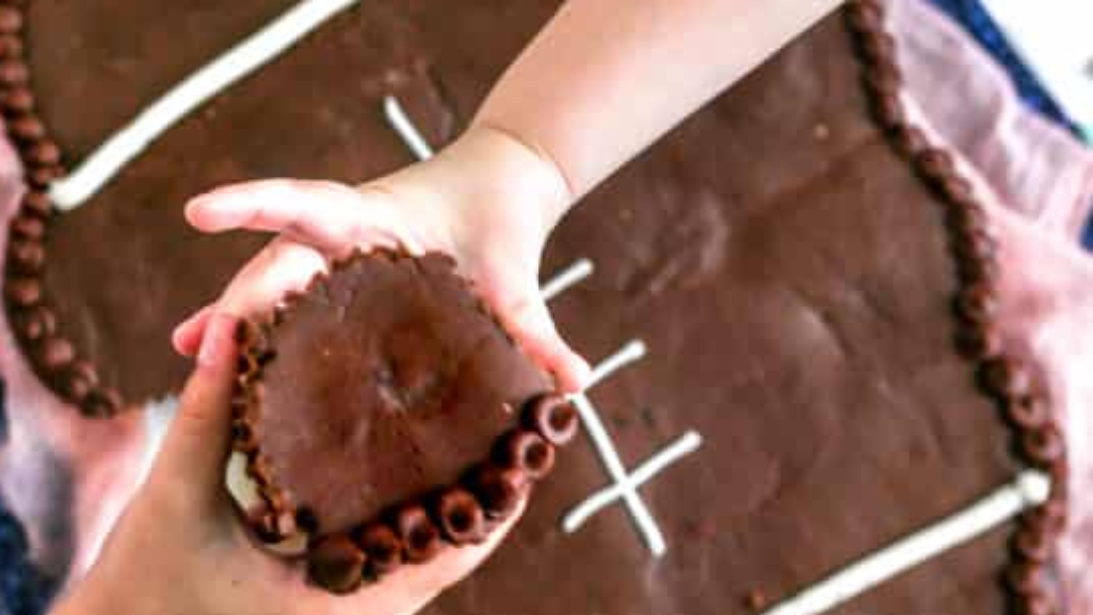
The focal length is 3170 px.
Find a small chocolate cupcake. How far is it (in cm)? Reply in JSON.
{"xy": [386, 418], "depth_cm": 70.6}
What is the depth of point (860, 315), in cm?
95.7
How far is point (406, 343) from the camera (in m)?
0.708
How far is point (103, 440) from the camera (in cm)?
94.4
